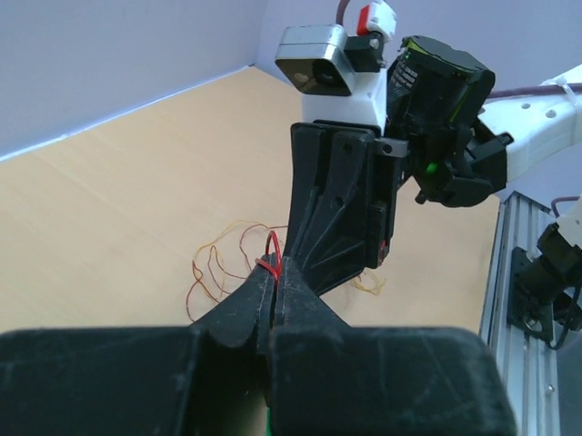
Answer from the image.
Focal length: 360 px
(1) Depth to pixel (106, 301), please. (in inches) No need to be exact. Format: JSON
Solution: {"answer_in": 16}
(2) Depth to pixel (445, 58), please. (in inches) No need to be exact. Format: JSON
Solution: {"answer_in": 10}
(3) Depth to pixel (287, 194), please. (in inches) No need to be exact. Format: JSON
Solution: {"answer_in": 25}
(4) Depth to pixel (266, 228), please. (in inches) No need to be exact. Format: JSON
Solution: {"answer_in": 22}
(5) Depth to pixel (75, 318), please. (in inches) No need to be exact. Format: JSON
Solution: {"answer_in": 15}
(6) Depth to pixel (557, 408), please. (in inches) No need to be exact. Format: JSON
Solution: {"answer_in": 18}
